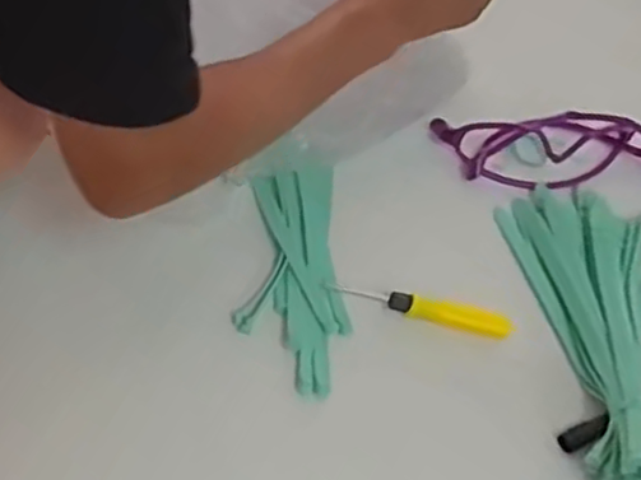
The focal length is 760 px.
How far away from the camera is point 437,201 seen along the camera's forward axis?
25.75 inches

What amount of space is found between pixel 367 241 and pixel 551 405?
16.6 cm

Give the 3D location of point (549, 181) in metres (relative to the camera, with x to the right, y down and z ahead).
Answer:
(0.174, -0.050, 0.683)

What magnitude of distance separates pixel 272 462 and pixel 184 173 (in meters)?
0.256

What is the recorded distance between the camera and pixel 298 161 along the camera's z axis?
625 mm

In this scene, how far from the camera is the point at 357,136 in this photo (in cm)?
65.0

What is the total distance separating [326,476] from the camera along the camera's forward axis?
0.579 meters

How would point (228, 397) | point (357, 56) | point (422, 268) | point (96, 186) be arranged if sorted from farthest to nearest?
point (422, 268)
point (228, 397)
point (357, 56)
point (96, 186)

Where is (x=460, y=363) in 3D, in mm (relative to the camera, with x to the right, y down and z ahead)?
(93, 87, 608)

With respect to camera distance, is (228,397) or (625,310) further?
(625,310)

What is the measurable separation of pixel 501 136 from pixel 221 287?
261 millimetres

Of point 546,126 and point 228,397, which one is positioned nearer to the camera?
point 228,397

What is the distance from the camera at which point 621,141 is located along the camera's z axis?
27.40 inches

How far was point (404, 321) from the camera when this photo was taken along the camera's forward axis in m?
0.610

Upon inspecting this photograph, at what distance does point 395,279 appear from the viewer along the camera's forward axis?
0.621m

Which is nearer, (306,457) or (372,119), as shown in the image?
(306,457)

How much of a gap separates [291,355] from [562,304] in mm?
202

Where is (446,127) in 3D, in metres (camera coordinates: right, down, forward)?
(0.096, -0.094, 0.669)

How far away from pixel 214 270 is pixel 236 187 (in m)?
0.067

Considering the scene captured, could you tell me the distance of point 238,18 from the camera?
55.1cm

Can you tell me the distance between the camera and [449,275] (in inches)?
24.86

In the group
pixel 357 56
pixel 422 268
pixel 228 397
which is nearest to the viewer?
pixel 357 56

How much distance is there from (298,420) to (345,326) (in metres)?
0.077
